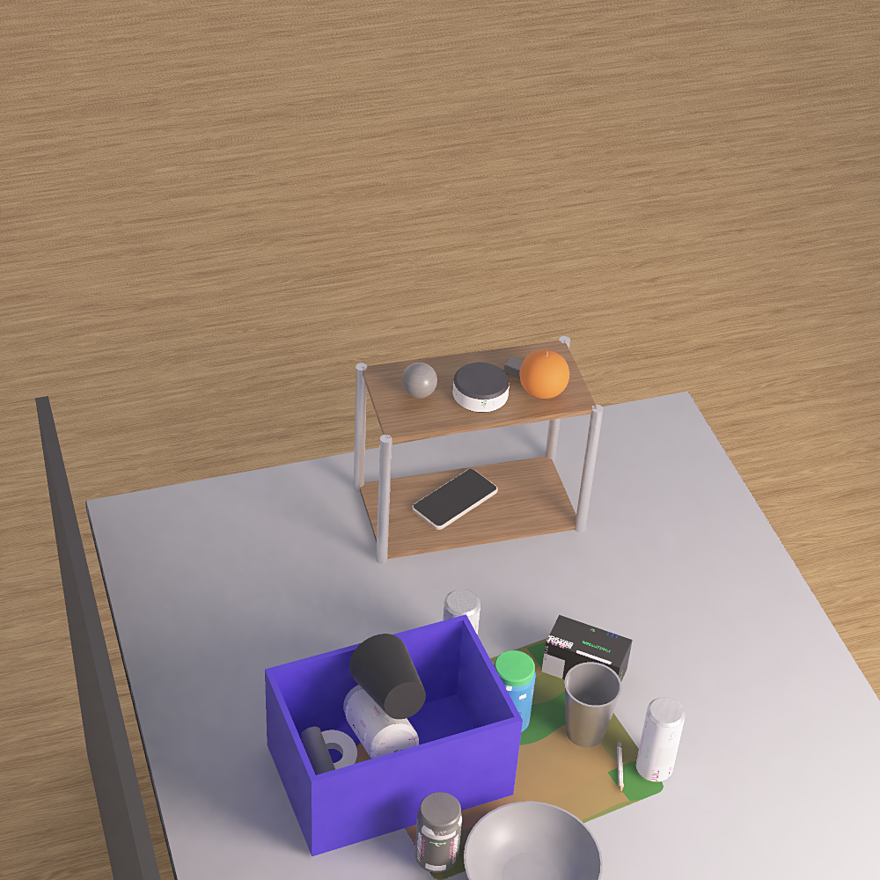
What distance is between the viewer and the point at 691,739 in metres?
2.589

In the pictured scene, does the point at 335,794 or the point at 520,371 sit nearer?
the point at 335,794

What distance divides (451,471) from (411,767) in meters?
0.718

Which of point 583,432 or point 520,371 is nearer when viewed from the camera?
point 520,371

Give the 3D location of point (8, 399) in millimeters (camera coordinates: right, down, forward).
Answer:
(-989, -92, 4049)

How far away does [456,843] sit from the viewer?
236.8 cm

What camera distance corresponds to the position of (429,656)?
2.537m

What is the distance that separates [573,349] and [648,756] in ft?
6.241

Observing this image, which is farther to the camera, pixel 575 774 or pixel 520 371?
pixel 520 371

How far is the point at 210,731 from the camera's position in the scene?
255.8 centimetres

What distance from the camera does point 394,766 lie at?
234.2cm

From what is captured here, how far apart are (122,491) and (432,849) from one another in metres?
1.698

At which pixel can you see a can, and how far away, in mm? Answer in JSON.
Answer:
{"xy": [480, 387], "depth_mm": 2681}

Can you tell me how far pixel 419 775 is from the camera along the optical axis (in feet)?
7.805

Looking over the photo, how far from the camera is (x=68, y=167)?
472.9 centimetres

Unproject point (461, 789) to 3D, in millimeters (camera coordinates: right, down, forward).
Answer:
(30, 483, 2442)

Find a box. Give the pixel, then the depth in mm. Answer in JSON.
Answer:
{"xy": [583, 648], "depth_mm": 2613}

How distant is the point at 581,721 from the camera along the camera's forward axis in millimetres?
2519

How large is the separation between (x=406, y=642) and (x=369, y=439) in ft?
5.073
